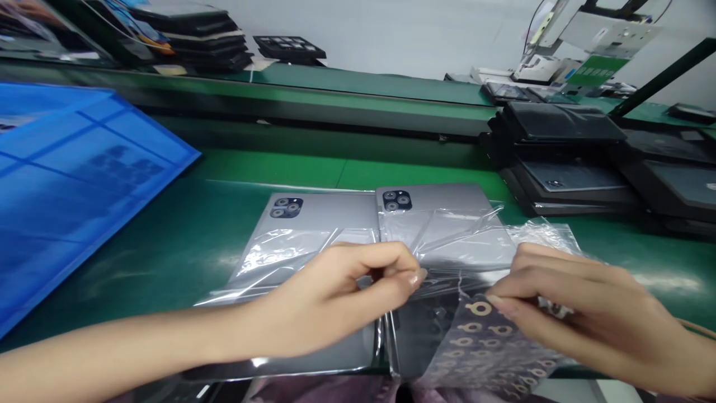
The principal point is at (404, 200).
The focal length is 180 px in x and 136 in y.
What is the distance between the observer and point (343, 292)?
9.7 centimetres

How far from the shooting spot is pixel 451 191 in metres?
0.274

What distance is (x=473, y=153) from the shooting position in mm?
553

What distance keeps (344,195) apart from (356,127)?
1.358ft

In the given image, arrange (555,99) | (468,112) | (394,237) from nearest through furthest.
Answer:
1. (394,237)
2. (468,112)
3. (555,99)

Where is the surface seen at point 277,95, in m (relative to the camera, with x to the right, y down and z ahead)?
(-0.478, -0.525, 0.667)

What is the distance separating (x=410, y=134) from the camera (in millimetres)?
583

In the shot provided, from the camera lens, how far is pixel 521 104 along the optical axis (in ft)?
1.466

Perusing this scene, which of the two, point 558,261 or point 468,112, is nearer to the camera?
point 558,261

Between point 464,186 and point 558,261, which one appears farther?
point 464,186

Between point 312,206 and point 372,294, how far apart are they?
222 mm

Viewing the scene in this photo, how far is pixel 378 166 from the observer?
0.466m

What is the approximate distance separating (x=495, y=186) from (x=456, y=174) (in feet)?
0.352

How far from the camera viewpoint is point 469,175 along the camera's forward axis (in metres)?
0.483

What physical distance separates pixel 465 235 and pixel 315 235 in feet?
0.665

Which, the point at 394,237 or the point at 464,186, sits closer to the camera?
the point at 394,237

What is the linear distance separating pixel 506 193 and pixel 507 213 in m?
0.074

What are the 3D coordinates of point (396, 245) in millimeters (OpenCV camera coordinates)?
(-5, 37, 111)

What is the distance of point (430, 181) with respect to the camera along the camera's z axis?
1.489 feet

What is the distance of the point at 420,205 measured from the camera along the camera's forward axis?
25.4 cm

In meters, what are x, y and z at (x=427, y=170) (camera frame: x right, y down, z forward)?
(0.062, -0.112, 0.479)

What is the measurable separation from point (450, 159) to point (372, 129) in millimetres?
283

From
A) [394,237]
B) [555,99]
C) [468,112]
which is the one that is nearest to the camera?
[394,237]
